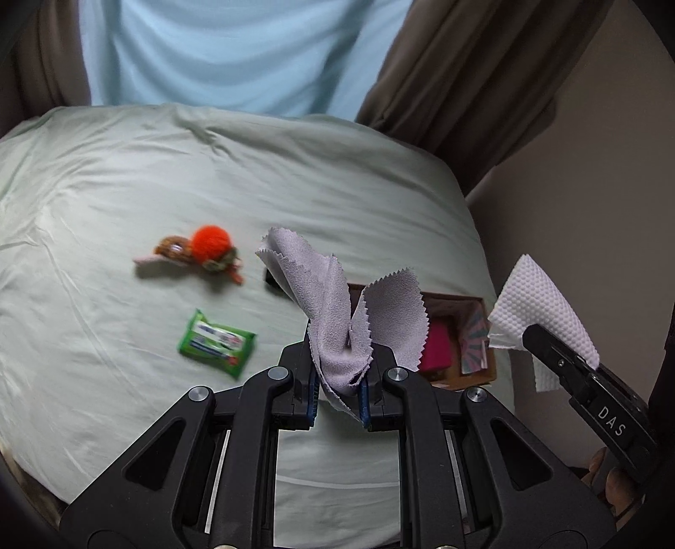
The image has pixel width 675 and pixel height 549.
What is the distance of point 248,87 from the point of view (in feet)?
2.507

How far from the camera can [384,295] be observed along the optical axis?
0.126 meters

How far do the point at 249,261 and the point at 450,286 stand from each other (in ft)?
1.478

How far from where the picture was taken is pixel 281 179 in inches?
22.44

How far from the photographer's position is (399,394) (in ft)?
0.239

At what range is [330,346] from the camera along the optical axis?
88 millimetres

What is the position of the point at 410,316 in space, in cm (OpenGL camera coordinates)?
(3.6, -2.7, -12.3)

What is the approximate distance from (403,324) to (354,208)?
49.9 cm

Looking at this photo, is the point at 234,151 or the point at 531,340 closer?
the point at 531,340

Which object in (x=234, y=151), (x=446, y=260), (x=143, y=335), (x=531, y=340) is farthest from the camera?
(x=446, y=260)

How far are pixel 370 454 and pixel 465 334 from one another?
0.299 meters

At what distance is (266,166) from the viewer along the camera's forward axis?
1.883 feet

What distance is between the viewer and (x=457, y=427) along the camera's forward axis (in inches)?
2.40

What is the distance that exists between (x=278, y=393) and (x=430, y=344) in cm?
43.0

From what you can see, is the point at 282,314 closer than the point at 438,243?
Yes

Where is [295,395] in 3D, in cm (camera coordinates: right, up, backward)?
(-1.3, -4.2, -7.3)

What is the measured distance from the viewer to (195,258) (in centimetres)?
39.2

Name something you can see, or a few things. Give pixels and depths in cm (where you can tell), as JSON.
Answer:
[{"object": "grey pinked-edge cloth", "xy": [338, 304], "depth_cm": 9.7}, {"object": "beige wall", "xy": [591, 190]}, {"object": "green packet", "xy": [215, 342], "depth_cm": 34.6}, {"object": "orange pom-pom plush toy", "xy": [203, 251], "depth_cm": 38.6}, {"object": "pale green bed sheet", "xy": [127, 178], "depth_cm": 43.0}]
